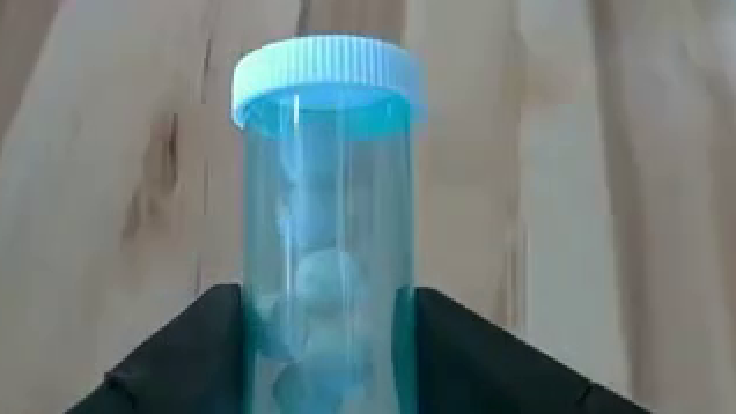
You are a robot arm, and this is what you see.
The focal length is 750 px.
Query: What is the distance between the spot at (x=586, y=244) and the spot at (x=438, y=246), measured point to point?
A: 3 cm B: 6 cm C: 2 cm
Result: B
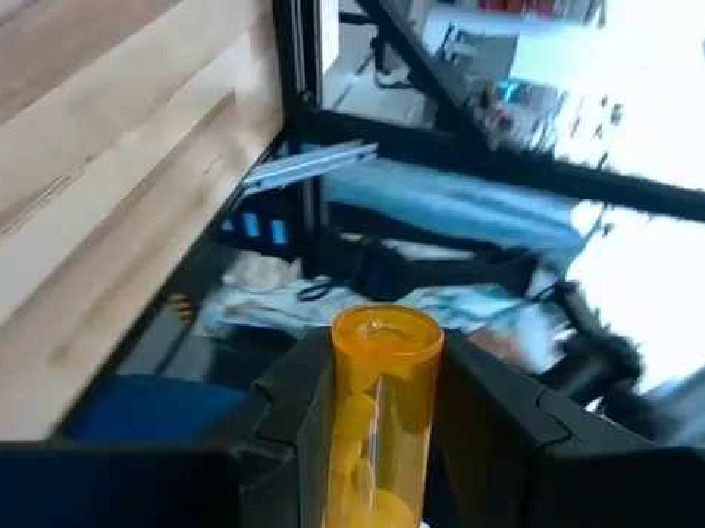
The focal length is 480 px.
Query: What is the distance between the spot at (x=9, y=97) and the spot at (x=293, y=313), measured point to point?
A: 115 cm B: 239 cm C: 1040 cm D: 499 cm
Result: B
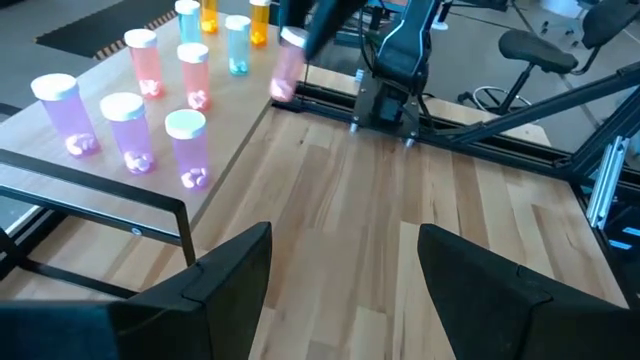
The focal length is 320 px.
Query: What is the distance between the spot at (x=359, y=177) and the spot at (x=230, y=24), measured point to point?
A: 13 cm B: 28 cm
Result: B
